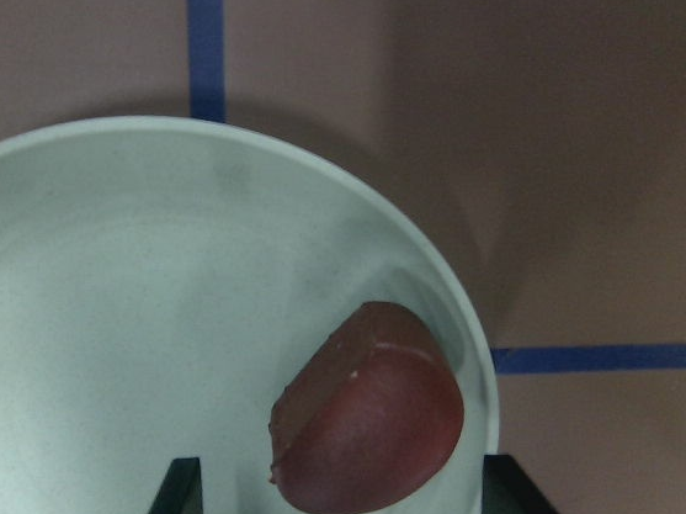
the pale green plate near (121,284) sideways distance from gripper:
Left 6.5 centimetres
forward TCP travel left to the pale green plate:
1.9 centimetres
